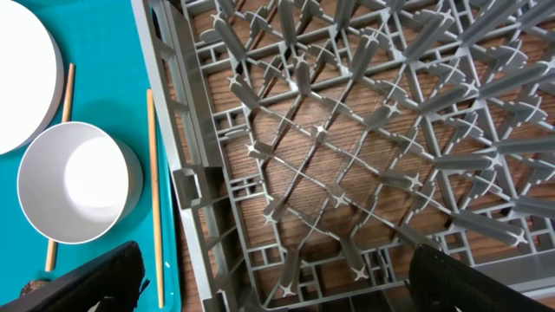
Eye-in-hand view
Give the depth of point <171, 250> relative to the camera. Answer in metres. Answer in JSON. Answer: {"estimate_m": 0.299}
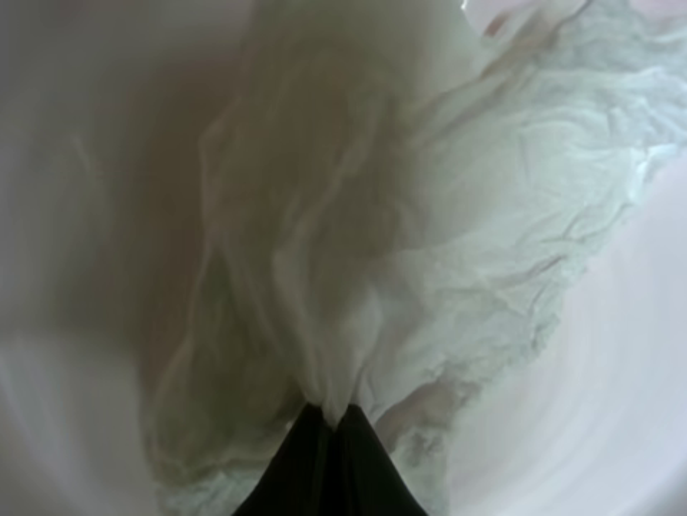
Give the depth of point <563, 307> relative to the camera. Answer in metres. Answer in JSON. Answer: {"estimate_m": 0.102}
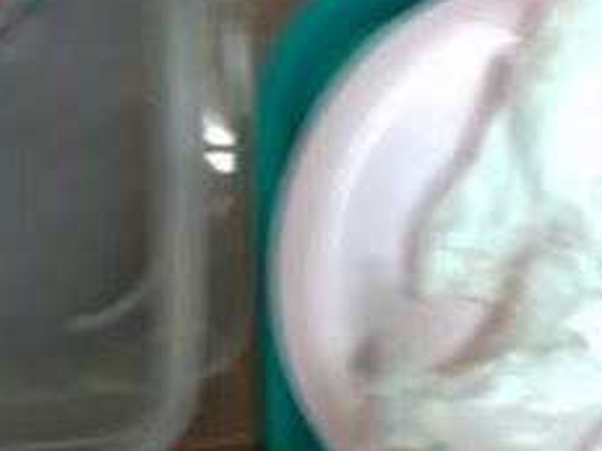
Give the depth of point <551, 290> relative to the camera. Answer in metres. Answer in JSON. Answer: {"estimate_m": 0.267}
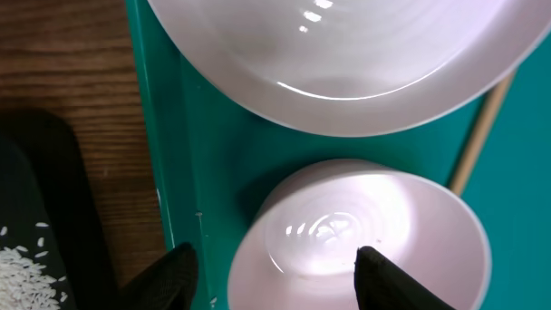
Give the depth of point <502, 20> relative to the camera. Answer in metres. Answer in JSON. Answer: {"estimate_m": 0.134}
